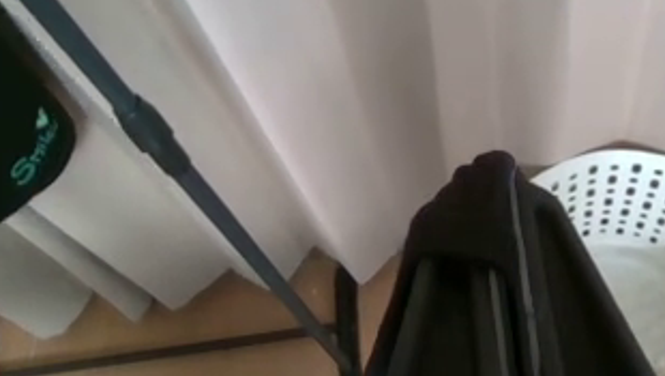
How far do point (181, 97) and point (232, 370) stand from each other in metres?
0.637

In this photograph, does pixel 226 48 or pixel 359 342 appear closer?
pixel 226 48

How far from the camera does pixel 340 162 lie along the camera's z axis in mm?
1088

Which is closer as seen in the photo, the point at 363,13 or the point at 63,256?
the point at 363,13

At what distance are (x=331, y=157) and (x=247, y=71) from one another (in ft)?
0.826

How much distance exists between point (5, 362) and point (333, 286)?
69.2 cm

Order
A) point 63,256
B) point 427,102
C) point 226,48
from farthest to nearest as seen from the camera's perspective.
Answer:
point 63,256 → point 427,102 → point 226,48

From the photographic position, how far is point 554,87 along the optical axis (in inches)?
35.70

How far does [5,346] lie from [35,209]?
0.614 metres

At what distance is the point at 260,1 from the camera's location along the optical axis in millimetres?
800

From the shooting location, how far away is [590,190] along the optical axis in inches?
45.80

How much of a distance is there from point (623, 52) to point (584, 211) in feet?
1.328

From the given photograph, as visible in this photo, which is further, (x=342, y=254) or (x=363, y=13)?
(x=342, y=254)

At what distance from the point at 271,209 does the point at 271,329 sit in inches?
11.74

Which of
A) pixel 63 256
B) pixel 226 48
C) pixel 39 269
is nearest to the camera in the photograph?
pixel 226 48

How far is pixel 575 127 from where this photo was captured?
1.016 meters

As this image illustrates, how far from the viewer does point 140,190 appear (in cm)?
117.9

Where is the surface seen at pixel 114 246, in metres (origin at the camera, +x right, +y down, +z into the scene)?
(-0.353, 0.098, 1.228)

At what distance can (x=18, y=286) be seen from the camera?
1.370 metres

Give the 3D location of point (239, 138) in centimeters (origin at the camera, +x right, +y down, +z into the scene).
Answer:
(-13.4, -7.3, 109.7)

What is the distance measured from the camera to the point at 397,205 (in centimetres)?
128.6

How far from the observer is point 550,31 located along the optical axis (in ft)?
2.681

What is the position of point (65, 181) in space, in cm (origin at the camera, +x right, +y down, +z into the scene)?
(-37.5, -0.7, 107.6)
